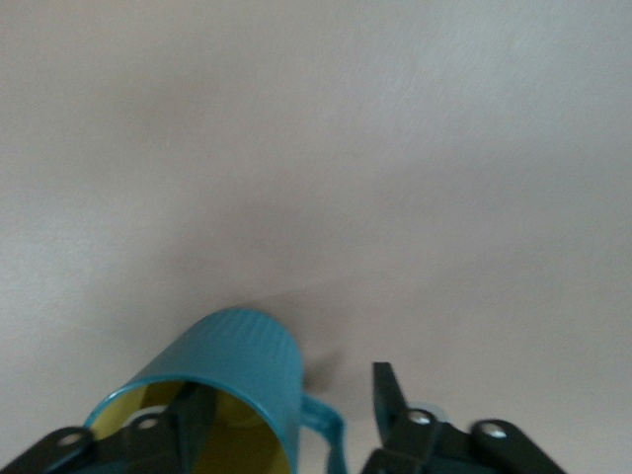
- Find the distance between the small handle at (331, 434) and the camera. Tell me briefly.
- Somewhere near 0.205 m.
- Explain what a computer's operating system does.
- An operating system manages a computer's hardware and lets other programs run on it.
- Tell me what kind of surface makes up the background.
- It is a plain, smooth, pale greyish surface.
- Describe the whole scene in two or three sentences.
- A blue mug with a yellow inside lies on its side near the bottom of the view, with its handle to the right. Two black gripper fingers come in from the bottom edge, and the left one reaches into the mug's opening. The rest of the view is a plain, pale greyish surface with soft shadows.
- What is the depth value of the spot at (240, 279)? Tell me briefly.
- 0.227 m or so.
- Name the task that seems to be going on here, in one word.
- Grasping
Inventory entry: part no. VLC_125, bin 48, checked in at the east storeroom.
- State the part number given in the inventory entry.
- The part number is VLC_125.
